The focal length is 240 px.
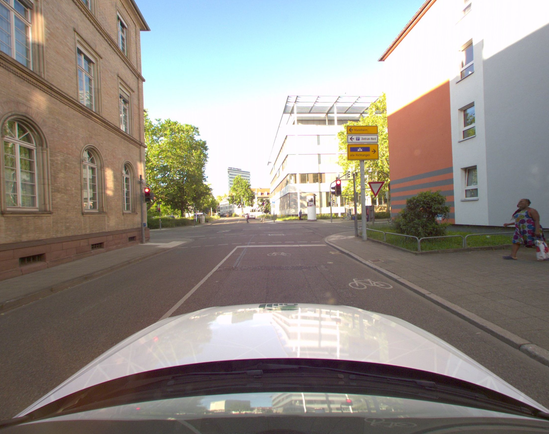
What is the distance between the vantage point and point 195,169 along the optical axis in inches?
1265

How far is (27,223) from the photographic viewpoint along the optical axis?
7.09 meters

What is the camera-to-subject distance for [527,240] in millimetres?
6036

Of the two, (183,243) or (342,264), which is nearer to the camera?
(342,264)

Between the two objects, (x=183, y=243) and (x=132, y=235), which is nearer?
(x=132, y=235)

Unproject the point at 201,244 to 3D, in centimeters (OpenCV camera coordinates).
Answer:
(-410, 151, 1355)

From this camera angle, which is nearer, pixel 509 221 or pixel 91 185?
pixel 509 221

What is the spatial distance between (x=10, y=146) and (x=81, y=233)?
349 centimetres

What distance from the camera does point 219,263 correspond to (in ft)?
24.9

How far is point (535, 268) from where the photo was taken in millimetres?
5190

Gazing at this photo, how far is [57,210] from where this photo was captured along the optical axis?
27.0ft

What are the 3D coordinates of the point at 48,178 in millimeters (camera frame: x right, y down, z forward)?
(-7416, -1240, 7880)

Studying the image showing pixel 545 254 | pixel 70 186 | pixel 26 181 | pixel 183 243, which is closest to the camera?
pixel 545 254

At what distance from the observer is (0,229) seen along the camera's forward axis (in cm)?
634

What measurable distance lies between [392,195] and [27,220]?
18.6m

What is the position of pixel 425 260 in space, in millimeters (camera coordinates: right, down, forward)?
(4232, 1198, 6706)

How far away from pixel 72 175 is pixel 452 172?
16.6m

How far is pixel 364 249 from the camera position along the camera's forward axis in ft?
30.3

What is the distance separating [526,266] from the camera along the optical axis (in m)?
5.50

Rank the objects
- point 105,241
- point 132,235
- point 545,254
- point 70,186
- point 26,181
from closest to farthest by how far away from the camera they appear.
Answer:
1. point 545,254
2. point 26,181
3. point 70,186
4. point 105,241
5. point 132,235

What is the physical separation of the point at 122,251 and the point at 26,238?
3964mm

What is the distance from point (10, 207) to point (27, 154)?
1.98 meters

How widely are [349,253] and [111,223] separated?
10.8 metres
